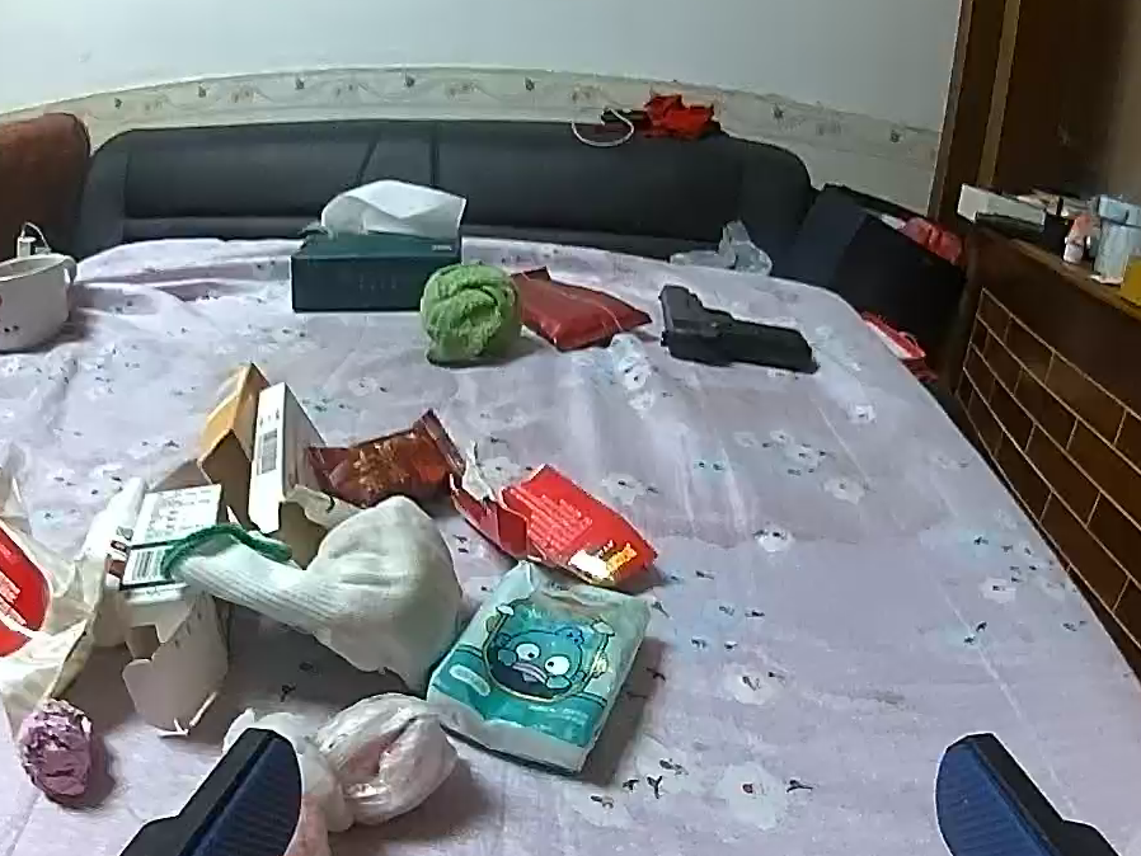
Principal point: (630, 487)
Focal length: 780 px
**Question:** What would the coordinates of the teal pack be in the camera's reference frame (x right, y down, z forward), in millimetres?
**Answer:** -28, 54, 245

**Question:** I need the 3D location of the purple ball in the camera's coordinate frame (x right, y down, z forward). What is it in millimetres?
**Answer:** -167, 69, 181

